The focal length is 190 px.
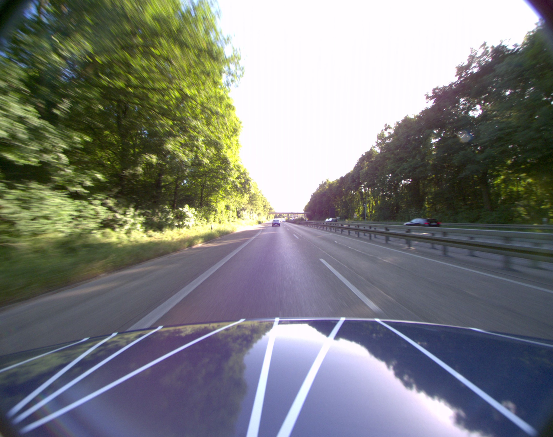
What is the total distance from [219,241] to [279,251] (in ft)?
25.7

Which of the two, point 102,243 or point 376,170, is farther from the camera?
point 376,170

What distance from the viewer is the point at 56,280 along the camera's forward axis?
474 centimetres

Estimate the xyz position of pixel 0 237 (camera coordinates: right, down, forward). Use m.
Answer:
(-9.18, 0.57, 6.42)

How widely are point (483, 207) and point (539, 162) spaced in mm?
9315

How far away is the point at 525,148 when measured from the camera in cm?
1618

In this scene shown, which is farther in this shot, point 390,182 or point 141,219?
point 390,182

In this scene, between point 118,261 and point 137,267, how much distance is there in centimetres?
71

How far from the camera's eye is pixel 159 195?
15.3 meters

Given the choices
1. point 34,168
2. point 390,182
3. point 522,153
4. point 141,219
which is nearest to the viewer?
point 34,168

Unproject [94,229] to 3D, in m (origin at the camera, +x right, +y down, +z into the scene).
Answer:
(-8.97, 0.44, 9.49)

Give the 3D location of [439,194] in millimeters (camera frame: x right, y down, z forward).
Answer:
(23900, -3804, 28641)

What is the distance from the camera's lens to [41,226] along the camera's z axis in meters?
7.20

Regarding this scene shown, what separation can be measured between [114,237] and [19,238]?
3710 mm

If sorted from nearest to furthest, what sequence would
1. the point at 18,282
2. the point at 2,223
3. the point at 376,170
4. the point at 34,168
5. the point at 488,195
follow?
1. the point at 18,282
2. the point at 2,223
3. the point at 34,168
4. the point at 488,195
5. the point at 376,170

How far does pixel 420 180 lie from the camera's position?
3319 cm

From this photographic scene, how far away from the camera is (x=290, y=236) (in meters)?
17.9

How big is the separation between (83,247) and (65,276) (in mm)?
4777

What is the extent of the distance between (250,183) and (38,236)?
1506 centimetres

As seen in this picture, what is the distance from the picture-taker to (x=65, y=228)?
7.99 m

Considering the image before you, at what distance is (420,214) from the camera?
106 ft

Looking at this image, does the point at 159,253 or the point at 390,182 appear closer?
the point at 159,253

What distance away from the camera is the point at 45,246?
7.38m
